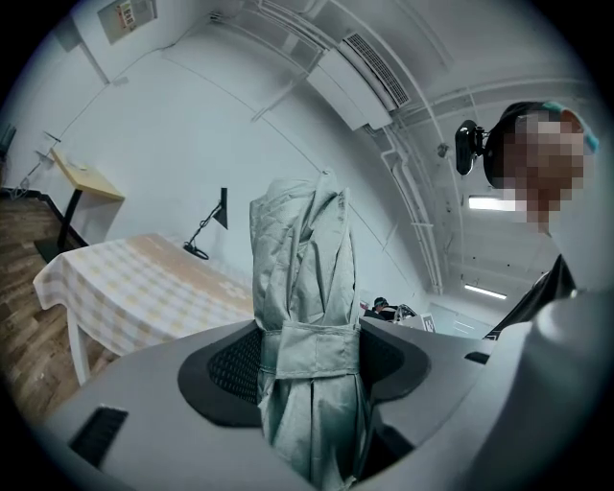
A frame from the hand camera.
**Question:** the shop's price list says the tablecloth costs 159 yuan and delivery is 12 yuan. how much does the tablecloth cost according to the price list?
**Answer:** the tablecloth costs 159 yuan.

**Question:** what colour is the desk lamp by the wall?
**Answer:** black

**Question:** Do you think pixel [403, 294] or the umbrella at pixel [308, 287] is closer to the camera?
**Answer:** umbrella at pixel [308, 287]

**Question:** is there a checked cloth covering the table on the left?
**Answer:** yes, there is

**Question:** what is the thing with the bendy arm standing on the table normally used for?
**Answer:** it's a lamp, normally used to light up a desk or table.

